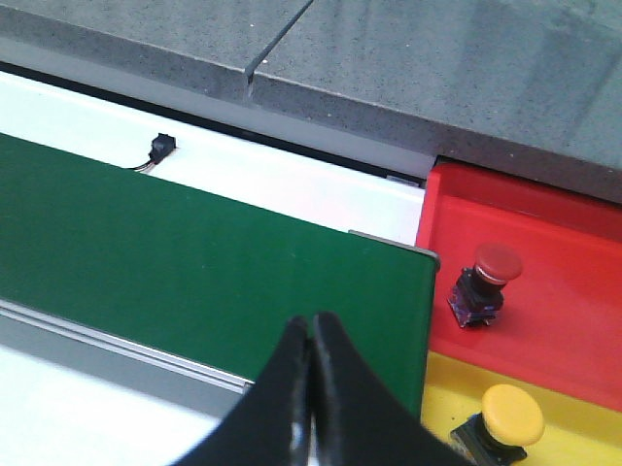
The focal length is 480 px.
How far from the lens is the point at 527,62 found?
63.6 cm

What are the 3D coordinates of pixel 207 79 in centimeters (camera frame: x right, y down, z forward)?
(-11.2, -16.0, 53.8)

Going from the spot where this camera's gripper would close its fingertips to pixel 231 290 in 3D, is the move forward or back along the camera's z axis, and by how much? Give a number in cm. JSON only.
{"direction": "forward", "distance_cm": 22.9}

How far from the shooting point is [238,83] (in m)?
0.530

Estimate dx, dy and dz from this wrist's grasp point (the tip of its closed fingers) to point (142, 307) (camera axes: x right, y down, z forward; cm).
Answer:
(-11.5, 2.6, 21.1)

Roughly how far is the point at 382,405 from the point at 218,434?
0.025 meters

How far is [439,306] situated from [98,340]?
286mm

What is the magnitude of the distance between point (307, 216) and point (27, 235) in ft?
0.838

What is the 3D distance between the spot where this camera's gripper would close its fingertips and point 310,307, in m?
0.230

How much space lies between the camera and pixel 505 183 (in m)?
0.526

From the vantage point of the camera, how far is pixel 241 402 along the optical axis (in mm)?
77

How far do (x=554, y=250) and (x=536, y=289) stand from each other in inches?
2.70

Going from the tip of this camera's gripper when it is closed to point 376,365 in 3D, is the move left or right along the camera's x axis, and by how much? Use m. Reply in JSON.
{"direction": "right", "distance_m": 0.043}

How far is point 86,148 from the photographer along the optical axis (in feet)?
1.771

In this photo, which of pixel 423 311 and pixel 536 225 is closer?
pixel 423 311

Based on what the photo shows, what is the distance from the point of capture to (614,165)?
48.1 cm

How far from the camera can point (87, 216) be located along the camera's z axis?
37.8cm

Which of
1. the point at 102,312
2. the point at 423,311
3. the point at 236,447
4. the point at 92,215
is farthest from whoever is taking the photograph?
the point at 92,215

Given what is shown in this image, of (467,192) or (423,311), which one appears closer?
(423,311)

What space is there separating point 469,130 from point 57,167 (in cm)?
39.1

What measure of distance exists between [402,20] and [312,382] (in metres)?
0.687

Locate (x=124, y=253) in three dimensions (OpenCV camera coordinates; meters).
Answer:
(-0.136, 0.024, 0.357)

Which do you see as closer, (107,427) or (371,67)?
(107,427)

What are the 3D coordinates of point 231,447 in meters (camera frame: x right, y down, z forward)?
(-0.010, 0.030, 0.064)

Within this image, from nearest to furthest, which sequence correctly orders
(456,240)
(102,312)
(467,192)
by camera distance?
(102,312), (456,240), (467,192)

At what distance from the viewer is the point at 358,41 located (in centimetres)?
61.5

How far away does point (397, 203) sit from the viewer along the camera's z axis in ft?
1.763
